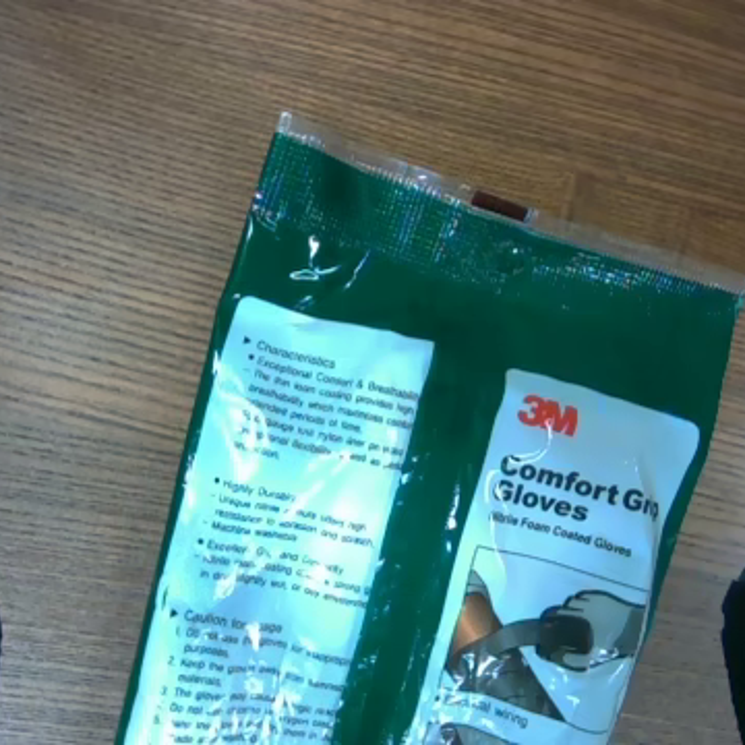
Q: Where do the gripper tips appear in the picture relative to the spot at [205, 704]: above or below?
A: Above
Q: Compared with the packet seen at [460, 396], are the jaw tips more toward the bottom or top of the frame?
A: Bottom
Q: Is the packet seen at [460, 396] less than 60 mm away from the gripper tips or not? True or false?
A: False
